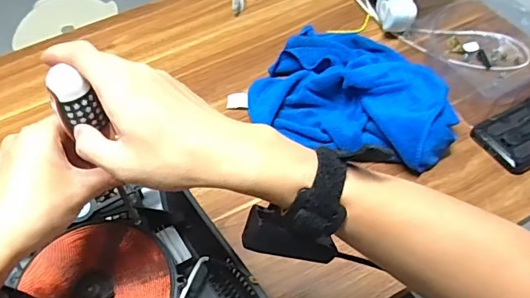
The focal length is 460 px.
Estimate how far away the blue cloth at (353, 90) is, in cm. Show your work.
Opposite edges: (272, 64), (453, 141)
True span: about 25.6 cm
Apparent span = sqrt((453 - 272)^2 + (141 - 64)^2) = 197 px
Distance from the camera = focal length * true span / apparent span = 460 * 25.6 / 197 = 59.8 cm
